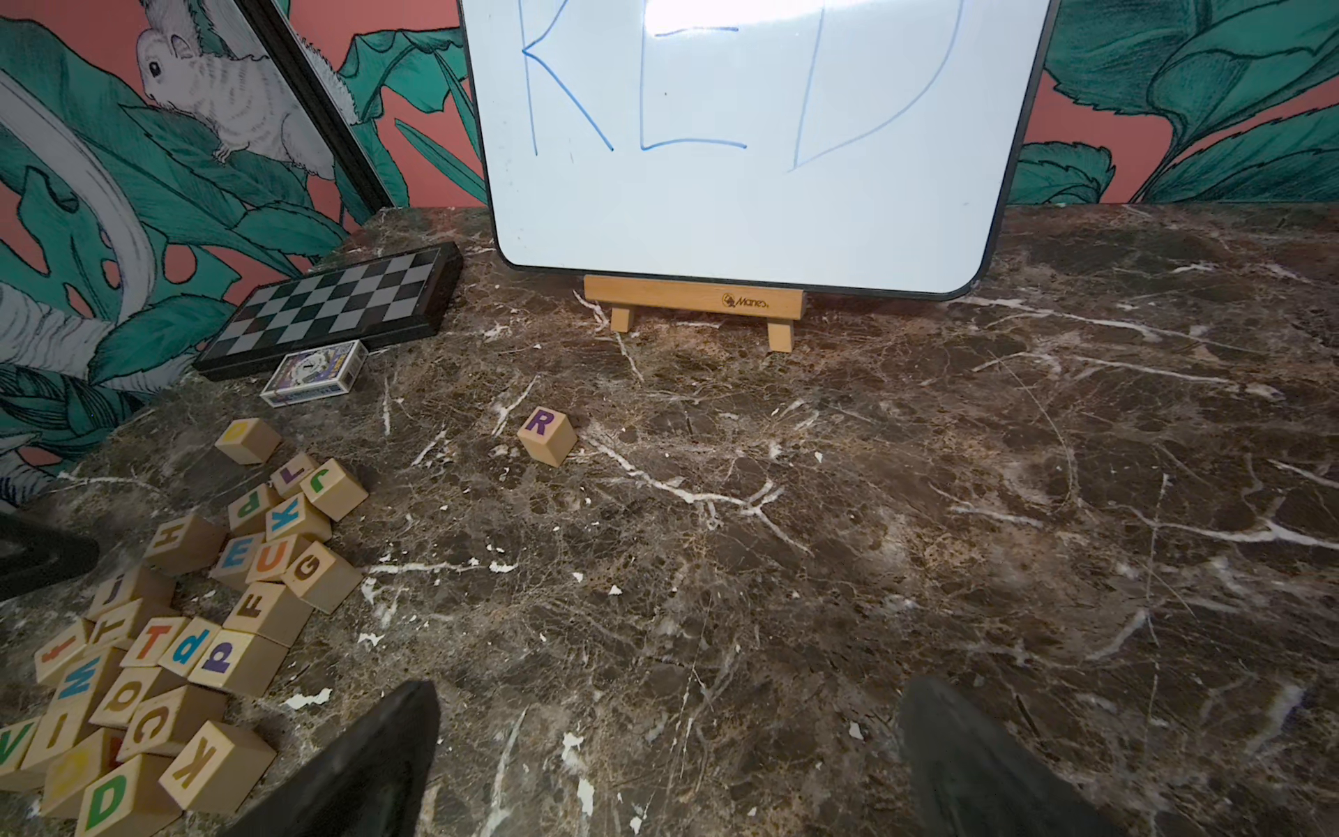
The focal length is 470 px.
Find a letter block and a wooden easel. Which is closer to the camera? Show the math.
Letter block: at (216, 771), depth: about 24.9 cm
Wooden easel: at (774, 303), depth: about 35.7 cm
Compare the depths: 24.9 < 35.7
Answer: letter block
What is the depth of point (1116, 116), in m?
0.42
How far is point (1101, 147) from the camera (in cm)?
44.0
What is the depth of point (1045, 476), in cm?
29.3
